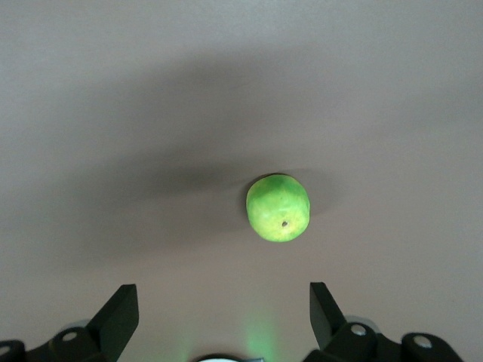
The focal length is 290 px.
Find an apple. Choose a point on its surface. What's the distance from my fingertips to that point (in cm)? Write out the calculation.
Where the fingertips would meet: pixel (223, 288), depth ≈ 16.4 cm
Apple: pixel (278, 207), depth ≈ 33.7 cm
Ahead = object depth − fingertip depth = 33.7 − 16.4 = 17.3 cm
Right of the fingertips ≈ 5.2 cm
Down from the fingertips ≈ -3.0 cm
Total distance = √(ahead² + right² + down²) = √(17.3² + 5.2² + (-3.0)²) = 18.3 cm
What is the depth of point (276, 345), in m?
0.561
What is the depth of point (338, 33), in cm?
30.4
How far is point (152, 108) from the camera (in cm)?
34.1
